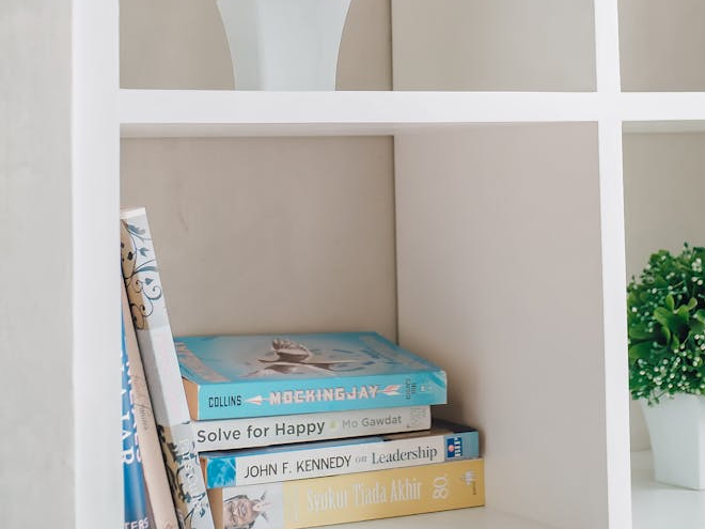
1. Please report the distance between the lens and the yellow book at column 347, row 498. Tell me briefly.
Maybe 1.51m.
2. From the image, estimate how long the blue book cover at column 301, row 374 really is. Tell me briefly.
Probably 0.20m.
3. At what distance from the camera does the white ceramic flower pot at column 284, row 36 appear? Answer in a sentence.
It's roughly 1.42m from the lens.
